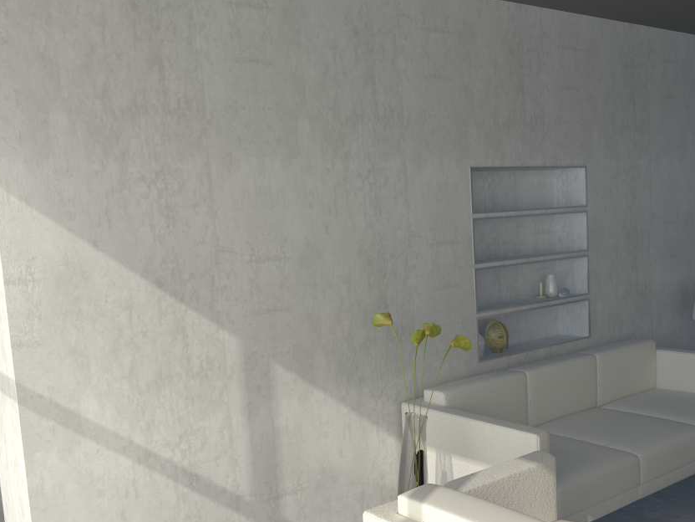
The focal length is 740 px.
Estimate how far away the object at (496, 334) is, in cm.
401.0
